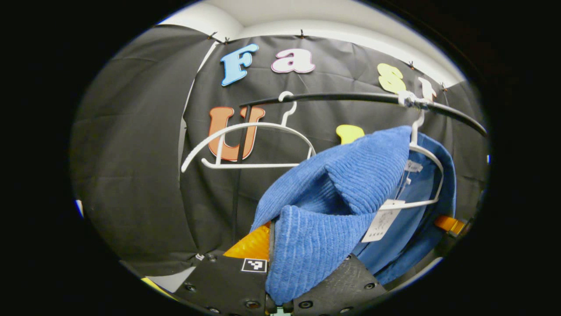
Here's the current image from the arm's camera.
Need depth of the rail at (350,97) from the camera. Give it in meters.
0.180m
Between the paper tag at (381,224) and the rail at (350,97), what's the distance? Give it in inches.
8.8in
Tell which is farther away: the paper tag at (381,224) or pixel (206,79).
pixel (206,79)
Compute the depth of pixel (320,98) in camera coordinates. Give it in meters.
0.220m
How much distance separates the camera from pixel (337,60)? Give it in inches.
20.2in
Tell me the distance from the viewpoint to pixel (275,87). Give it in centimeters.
57.2cm
